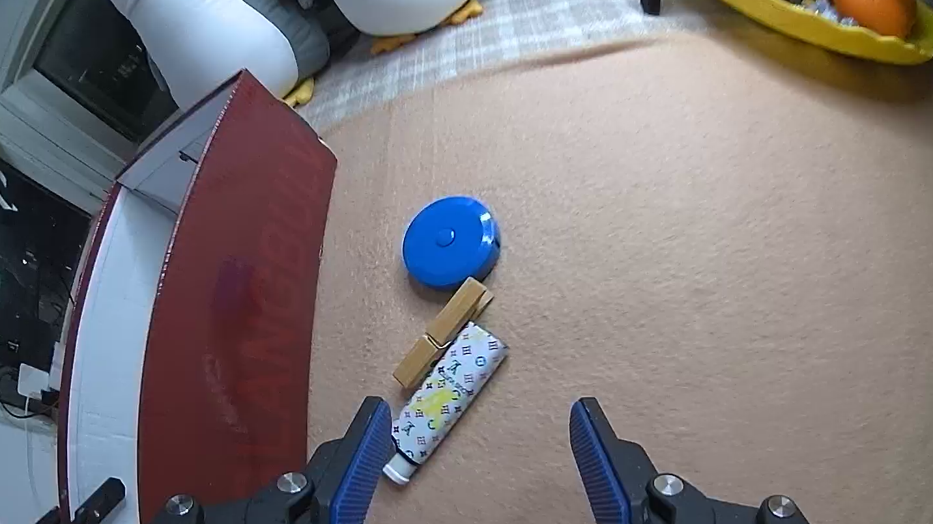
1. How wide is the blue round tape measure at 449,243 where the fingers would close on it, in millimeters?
Just about 51 mm.
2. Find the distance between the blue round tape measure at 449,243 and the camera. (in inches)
Approximately 7.7 in.
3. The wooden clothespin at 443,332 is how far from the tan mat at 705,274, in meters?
Approximately 0.125 m.
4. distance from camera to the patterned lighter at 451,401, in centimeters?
It's roughly 17.3 cm from the lens.
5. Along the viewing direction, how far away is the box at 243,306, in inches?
Close to 6.8 in.
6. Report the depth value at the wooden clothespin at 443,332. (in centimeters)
Estimated at 18.2 cm.
